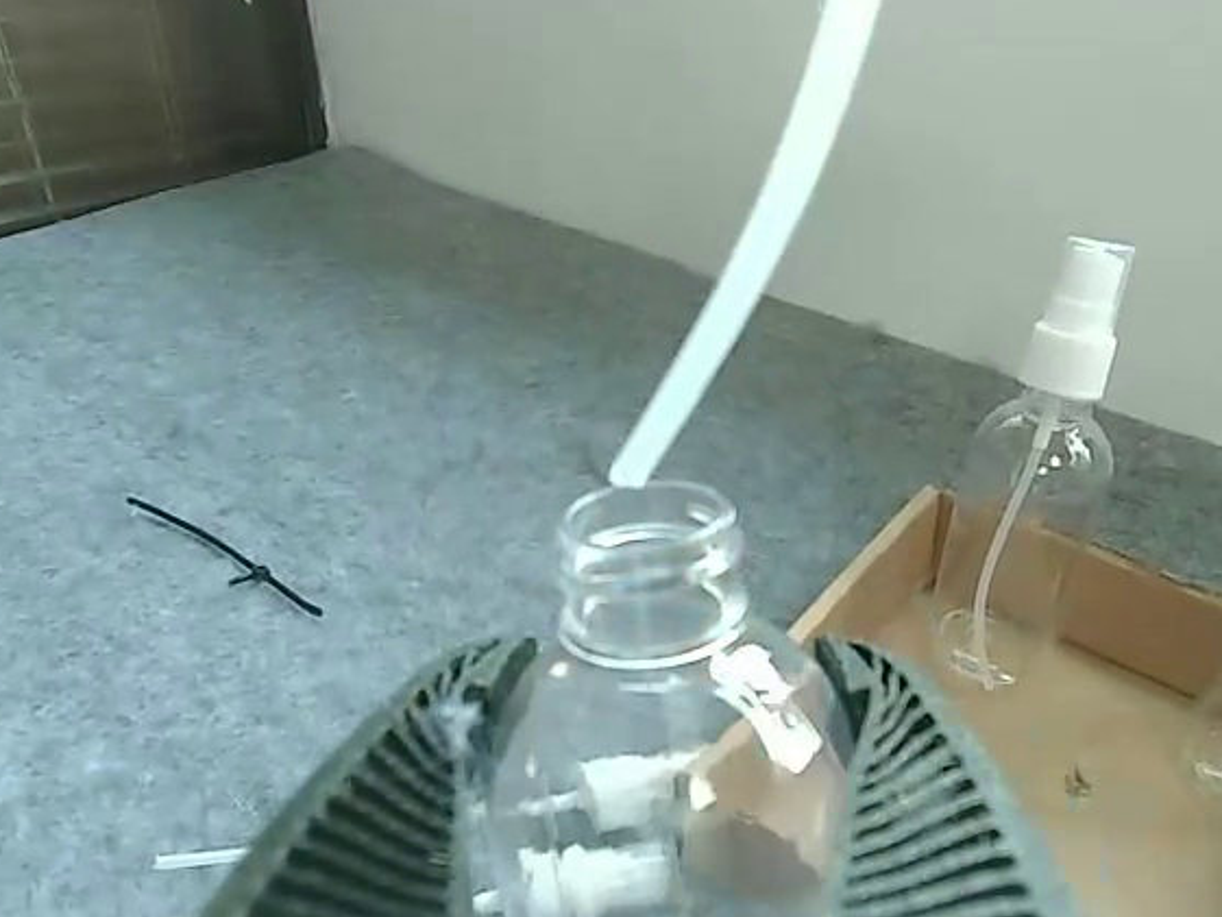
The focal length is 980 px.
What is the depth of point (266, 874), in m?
0.08
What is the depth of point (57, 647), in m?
0.32
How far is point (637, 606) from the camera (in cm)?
10.5
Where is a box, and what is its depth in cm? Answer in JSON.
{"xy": [1192, 898], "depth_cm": 26.4}
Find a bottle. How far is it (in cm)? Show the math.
Location: (1037, 465)
Edges: (971, 439), (1107, 487)
Size in the image = sqrt((1107 - 971)^2 + (487 - 439)^2) = 144 px
True size ≈ 4.0 cm
Depth = focal length * true size / size in the image = 980 * 4.0 / 144 = 27.2 cm
